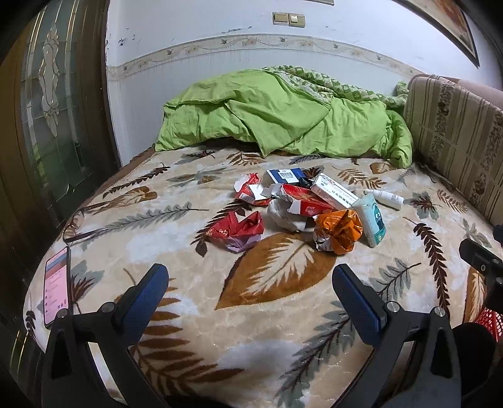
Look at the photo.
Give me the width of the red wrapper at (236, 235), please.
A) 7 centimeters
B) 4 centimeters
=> A) 7 centimeters
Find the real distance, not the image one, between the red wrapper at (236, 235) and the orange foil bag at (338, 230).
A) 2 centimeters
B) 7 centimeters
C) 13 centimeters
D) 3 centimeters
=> C) 13 centimeters
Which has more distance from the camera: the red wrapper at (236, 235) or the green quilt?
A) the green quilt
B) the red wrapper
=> A) the green quilt
